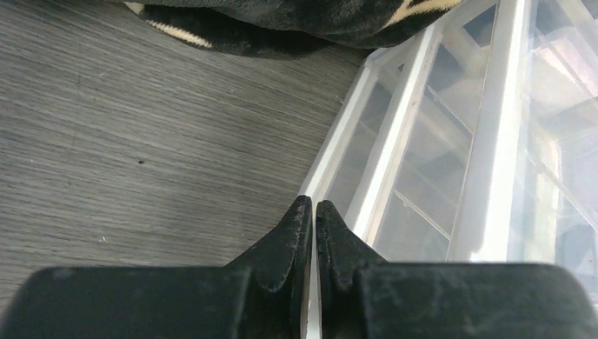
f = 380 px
Question: which of point <152, 252> and point <212, 134> does the camera see from farther away
A) point <212, 134> B) point <152, 252>
Answer: A

Question: which of point <9, 37> and point <282, 210> does the camera see from farther away
A) point <9, 37> B) point <282, 210>
Answer: B

Question: which of point <332, 101> and point <59, 197> does the camera see from farther away
A) point <59, 197> B) point <332, 101>
Answer: B

